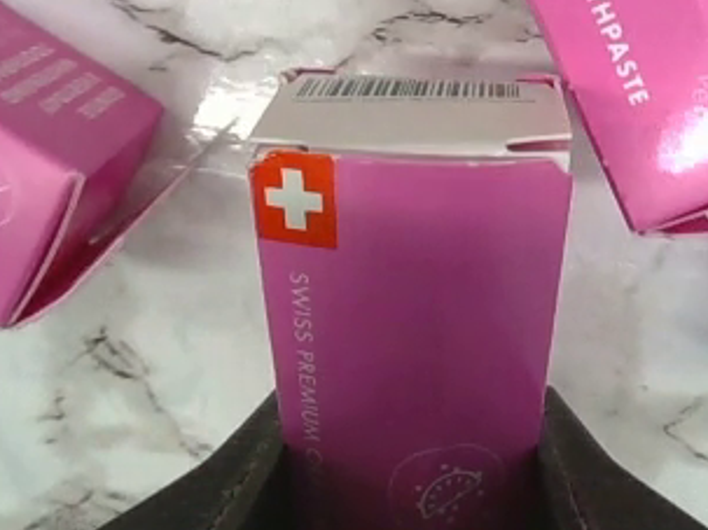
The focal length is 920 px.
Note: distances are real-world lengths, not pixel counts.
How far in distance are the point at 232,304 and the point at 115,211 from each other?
0.03 meters

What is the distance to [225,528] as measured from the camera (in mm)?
91

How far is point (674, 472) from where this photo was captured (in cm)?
18.9

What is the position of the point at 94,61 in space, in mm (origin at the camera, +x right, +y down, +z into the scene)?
(-46, -36, 170)

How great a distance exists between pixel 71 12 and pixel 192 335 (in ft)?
0.21

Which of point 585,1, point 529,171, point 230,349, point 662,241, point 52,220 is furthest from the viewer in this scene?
point 230,349

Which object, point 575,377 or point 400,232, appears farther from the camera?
point 575,377

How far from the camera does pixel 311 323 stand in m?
0.11

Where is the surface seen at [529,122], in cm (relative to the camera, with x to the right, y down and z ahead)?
(2.0, -1.6, 10.3)

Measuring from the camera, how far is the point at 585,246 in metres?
0.17

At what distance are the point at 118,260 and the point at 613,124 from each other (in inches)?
4.14

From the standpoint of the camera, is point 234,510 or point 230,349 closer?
point 234,510

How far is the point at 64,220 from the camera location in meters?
0.14

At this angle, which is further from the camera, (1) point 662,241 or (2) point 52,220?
(1) point 662,241

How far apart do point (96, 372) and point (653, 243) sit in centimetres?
11.7

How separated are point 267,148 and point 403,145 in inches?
0.57

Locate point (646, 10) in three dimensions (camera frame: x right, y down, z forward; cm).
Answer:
(3.8, -3.3, 11.6)

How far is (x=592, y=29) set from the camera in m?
0.12

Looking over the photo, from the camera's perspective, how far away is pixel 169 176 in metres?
0.18

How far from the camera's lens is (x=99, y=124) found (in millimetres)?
154

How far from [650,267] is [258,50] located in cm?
8.3

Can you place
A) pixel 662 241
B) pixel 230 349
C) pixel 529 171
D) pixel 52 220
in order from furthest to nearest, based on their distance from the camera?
1. pixel 230 349
2. pixel 662 241
3. pixel 52 220
4. pixel 529 171

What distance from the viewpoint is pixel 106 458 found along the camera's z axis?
0.21 m
